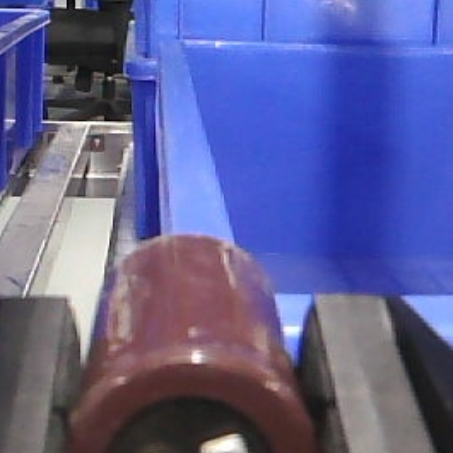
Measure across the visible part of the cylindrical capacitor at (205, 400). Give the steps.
True size ≈ 2.4 cm
Edges: (79, 400), (301, 400)
Size in the image = 301 - 79 = 222 px
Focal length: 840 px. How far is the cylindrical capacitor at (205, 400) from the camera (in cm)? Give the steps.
Depth = focal length * true size / size in the image = 840 * 2.4 / 222 = 9.1 cm
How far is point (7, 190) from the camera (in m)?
0.878
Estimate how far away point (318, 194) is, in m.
0.653
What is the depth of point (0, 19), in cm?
102.2
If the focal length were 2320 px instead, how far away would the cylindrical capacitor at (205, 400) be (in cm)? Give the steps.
Depth = focal length * true size / size in the image = 2320 * 2.4 / 222 = 25.1 cm
